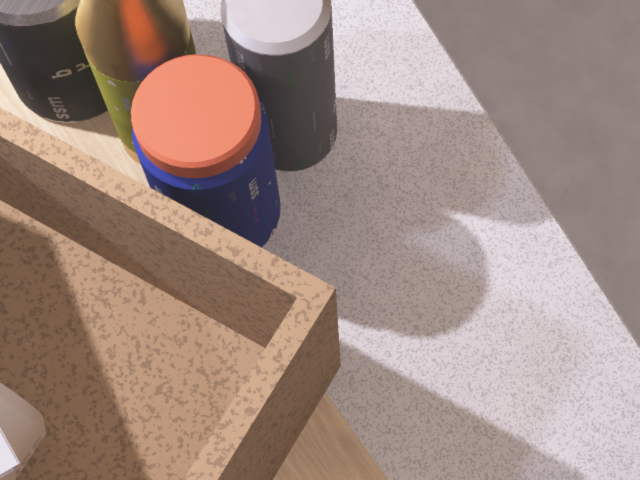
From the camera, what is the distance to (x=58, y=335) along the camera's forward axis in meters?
0.648

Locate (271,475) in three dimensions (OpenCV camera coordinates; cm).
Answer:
(-2.4, 11.9, 60.8)

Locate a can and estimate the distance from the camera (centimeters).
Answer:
[288, 72], 58.1 centimeters

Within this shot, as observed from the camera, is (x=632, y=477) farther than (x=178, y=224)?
Yes

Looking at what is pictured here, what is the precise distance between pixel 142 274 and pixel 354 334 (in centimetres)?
11.8

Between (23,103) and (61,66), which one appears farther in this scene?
(23,103)

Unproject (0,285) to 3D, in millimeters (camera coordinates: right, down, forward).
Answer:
(-175, 25, 661)

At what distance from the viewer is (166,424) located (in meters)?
0.628

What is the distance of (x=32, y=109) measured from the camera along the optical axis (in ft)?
2.282

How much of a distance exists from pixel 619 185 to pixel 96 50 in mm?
940

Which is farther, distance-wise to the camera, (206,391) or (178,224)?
(206,391)

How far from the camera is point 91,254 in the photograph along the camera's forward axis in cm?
66.6

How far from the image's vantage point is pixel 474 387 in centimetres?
63.4

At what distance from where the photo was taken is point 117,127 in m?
0.660

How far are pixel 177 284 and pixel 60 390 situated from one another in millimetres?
85

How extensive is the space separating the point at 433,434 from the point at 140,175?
0.723 feet

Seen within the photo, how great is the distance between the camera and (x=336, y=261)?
0.664 metres

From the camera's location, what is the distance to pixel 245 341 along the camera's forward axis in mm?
643
